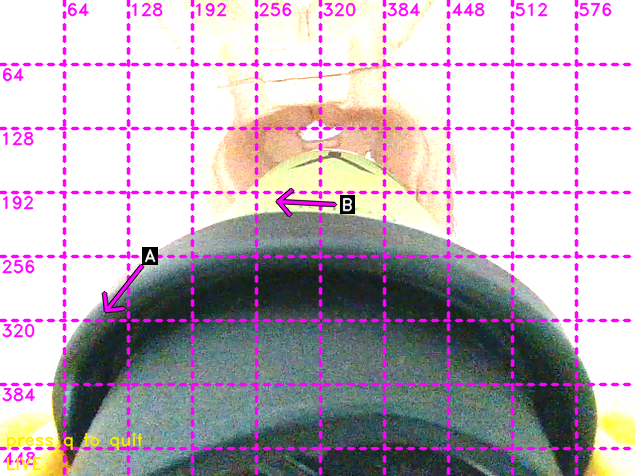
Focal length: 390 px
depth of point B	3.4 inches
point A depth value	2.4 inches
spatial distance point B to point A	1.6 inches
